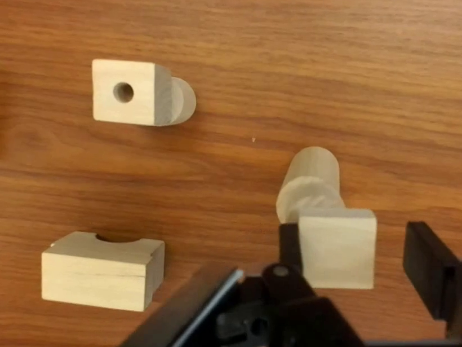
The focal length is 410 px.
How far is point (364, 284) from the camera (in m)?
0.163
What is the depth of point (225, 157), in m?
0.265
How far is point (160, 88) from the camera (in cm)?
20.9
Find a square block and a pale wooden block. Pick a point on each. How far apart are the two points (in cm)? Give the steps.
Square block: pixel (131, 83), depth ≈ 20.0 cm
Pale wooden block: pixel (103, 274), depth ≈ 23.7 cm
Offset across the image ≈ 10.3 cm
Depth offset = 23.7 − 20.0 = 3.7 cm
Distance = √(offset across the image² + depth offset²) = √(10.3² + 3.7²) = 10.9 cm
